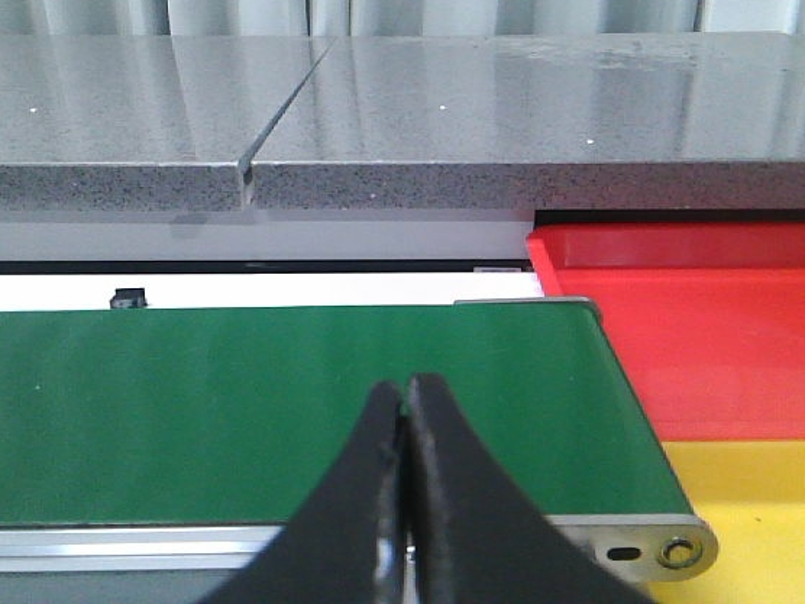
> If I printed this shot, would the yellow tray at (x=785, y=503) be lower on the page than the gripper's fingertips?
Yes.
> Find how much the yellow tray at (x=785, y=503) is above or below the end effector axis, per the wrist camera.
Shift 0.158m down to line up.
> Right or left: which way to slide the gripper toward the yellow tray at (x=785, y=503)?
Hmm, right.
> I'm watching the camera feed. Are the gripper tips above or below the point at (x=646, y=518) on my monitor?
In the image, the gripper tips are above the point at (x=646, y=518).
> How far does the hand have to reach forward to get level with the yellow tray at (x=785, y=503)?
0.165m more.
